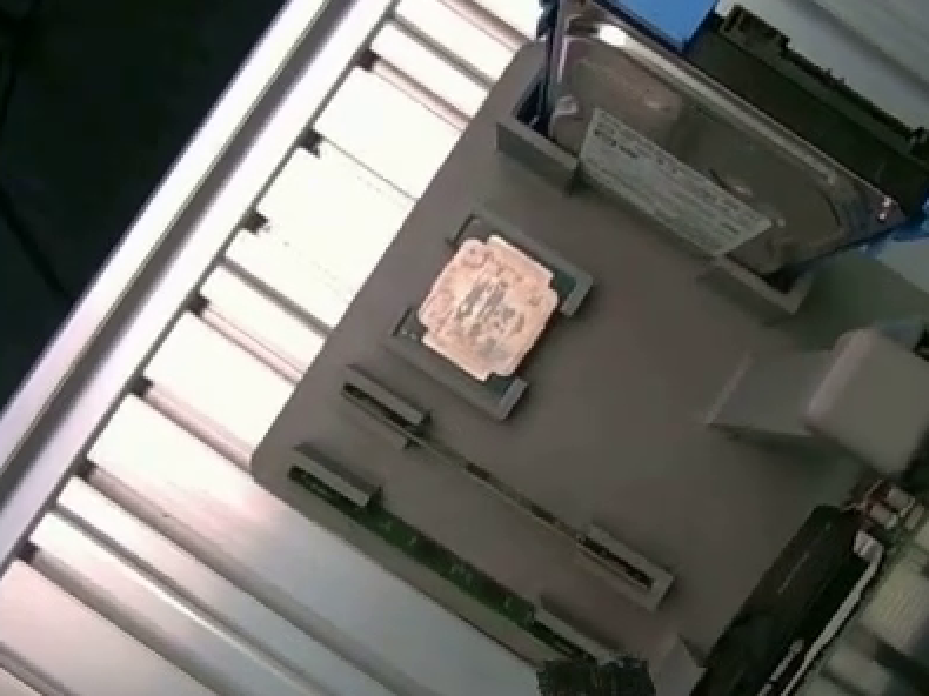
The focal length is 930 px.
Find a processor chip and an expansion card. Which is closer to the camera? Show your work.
Processor chip: pixel (488, 304), depth ≈ 35.1 cm
Expansion card: pixel (784, 614), depth ≈ 30.1 cm
Depths: 30.1 < 35.1
Closer to the camera: expansion card
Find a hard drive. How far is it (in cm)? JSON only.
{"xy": [713, 154], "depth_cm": 24.8}
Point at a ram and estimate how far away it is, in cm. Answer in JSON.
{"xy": [499, 490], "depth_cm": 35.3}
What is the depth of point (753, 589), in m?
0.362
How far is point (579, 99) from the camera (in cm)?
27.3
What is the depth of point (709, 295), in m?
0.366
